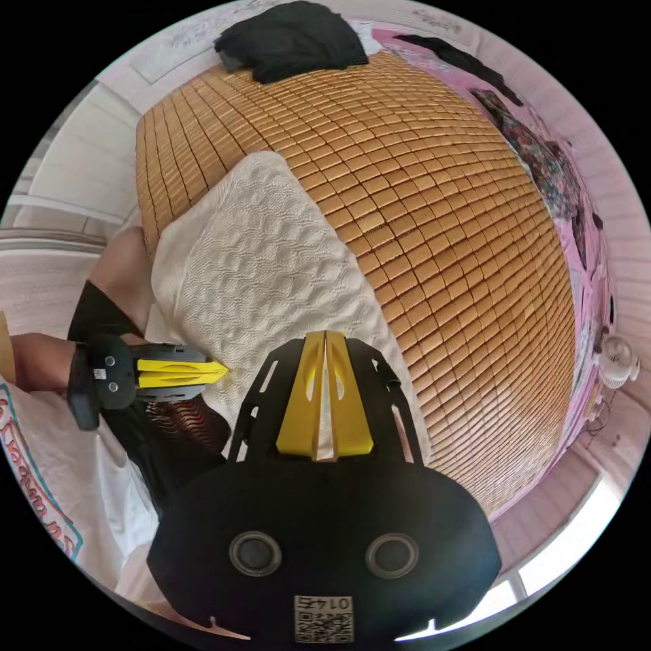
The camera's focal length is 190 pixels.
> Camera distance of the spot at pixel (350, 269)? Give it in centimeters. A rough figure will do.
24
> Camera distance of the spot at pixel (298, 230)? Give it in centimeters. A rough figure will do.
23
> Camera distance of the spot at pixel (443, 394)? Give it in centimeters. A rough figure will do.
26
> Camera distance of the spot at pixel (331, 309)? Give it in centimeters. A rough figure will do.
24
> Camera distance of the spot at pixel (464, 322)? Give it in centimeters. A rough figure will do.
25
> Camera distance of the spot at pixel (243, 278)? Give it in centimeters. A rough figure will do.
24
> Q: distance between the spot at pixel (331, 309) and the spot at pixel (443, 394)? Give it in centimeters. A rough figure will do.
23
> Tell me how far into the scene the spot at pixel (496, 364) sits, measured from the camera. Give it in centimeters. A rough figure will do.
26
